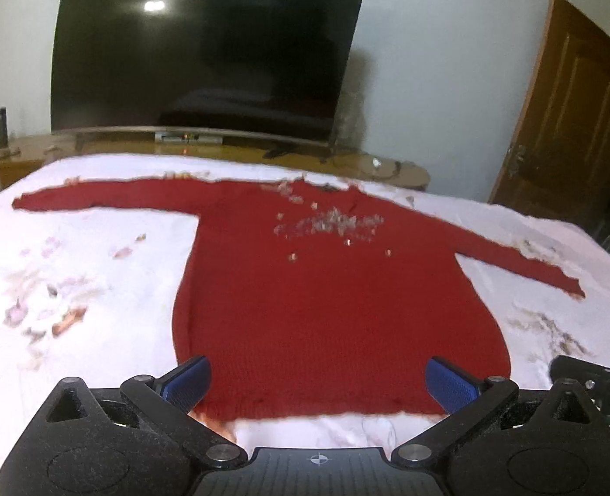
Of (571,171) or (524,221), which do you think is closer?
(524,221)

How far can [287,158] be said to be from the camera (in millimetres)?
1141

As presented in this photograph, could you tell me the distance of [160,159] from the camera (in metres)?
0.695

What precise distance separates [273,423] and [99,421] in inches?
7.72

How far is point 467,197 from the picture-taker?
1552 millimetres

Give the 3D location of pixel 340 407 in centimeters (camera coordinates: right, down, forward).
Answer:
(2.9, 13.4, 24.9)

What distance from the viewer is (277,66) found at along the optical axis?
0.999 meters

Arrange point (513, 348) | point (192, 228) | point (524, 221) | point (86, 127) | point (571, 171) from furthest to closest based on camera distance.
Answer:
point (571, 171)
point (86, 127)
point (524, 221)
point (192, 228)
point (513, 348)

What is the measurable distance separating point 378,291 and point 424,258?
15.0 cm

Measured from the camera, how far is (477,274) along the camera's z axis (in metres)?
0.509

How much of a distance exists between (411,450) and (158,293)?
328 mm

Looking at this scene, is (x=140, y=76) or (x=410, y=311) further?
(x=140, y=76)

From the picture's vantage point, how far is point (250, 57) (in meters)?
0.973

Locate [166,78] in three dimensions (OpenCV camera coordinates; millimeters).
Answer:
(-494, -613, 978)

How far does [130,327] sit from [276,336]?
5.73 inches

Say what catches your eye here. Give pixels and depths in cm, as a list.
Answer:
- bed (79, 293): 30.0 cm
- dark red knitted sweater (332, 301): 36.5 cm
- large dark television (201, 57): 95.3 cm
- low wooden TV bench (249, 153): 111.9 cm

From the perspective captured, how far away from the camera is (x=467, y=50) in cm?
116.7

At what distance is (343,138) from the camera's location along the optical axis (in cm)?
129.3
